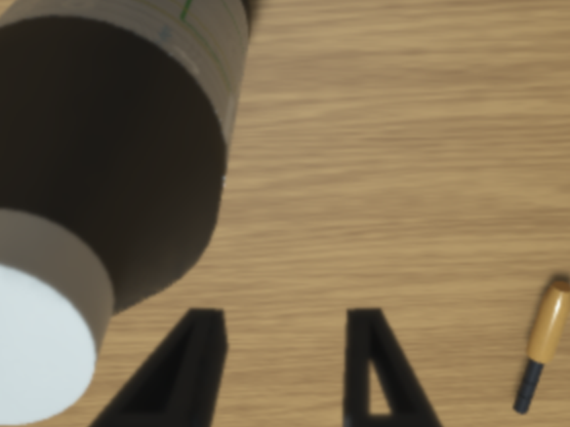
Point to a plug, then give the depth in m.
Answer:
[544, 339], 0.293 m

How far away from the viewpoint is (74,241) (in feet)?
0.404

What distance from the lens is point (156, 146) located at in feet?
0.465

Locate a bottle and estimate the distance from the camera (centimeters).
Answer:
(66, 171), 13.1 centimeters

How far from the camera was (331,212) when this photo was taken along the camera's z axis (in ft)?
0.915

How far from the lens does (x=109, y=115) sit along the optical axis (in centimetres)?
13.8
